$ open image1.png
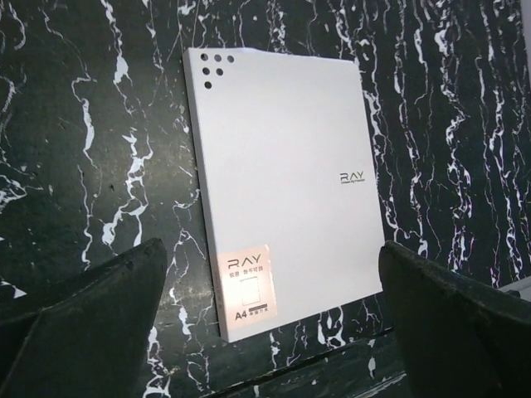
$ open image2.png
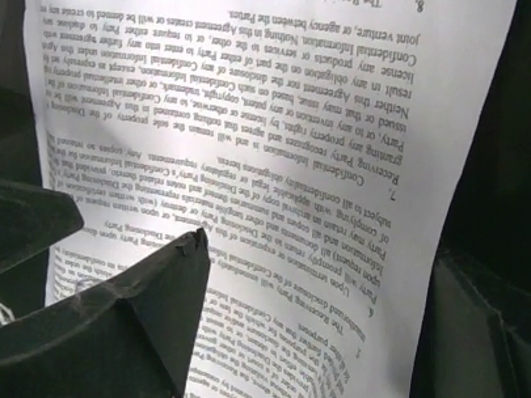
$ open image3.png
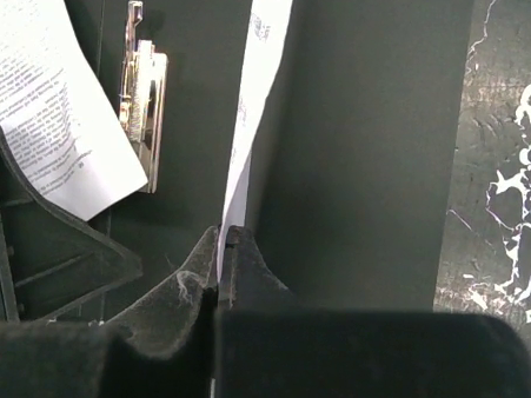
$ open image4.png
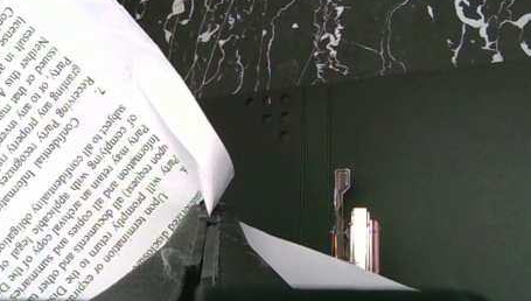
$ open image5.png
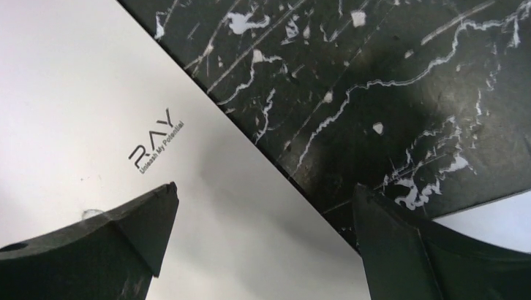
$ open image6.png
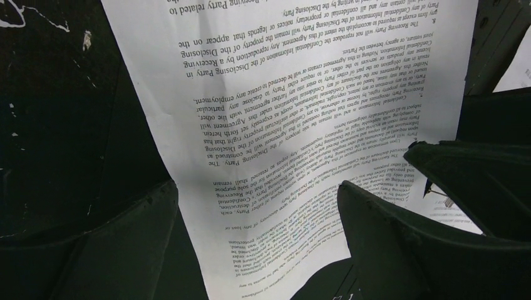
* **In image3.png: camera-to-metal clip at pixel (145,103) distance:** 36.1cm
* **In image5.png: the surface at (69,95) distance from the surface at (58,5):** 5.1cm
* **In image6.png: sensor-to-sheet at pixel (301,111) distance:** 16.3cm
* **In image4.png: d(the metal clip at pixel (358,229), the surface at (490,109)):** 11.5cm
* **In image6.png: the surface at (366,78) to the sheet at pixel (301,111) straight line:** 5.0cm
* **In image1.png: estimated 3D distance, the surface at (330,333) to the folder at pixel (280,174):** 20.8cm
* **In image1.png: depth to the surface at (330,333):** 44.4cm
